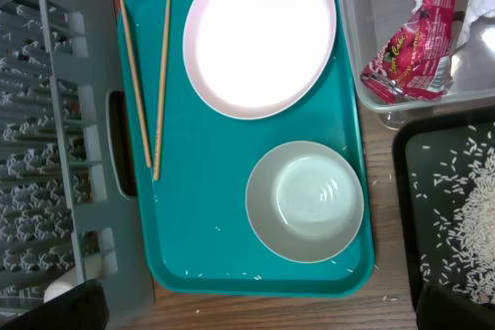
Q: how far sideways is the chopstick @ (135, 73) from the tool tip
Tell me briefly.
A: 6.8 in left to line up with the chopstick @ (135, 73).
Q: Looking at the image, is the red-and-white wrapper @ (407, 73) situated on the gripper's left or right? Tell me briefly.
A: That's right.
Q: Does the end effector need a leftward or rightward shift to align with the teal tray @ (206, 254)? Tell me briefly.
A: Left, that's it.
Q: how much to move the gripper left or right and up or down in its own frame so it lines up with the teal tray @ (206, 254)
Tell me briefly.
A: Move 2.8 in left and 7.6 in down.
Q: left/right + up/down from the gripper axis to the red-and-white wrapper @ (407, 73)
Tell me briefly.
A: It's 4.1 in right and 1.7 in up.
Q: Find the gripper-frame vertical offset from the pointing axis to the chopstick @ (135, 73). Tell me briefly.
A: Approximately 0.7 in up.
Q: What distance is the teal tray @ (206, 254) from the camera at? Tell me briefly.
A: Close to 16.7 in.
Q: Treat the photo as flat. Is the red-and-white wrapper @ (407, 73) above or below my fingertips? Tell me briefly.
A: In the photo, the red-and-white wrapper @ (407, 73) is above the fingertips.
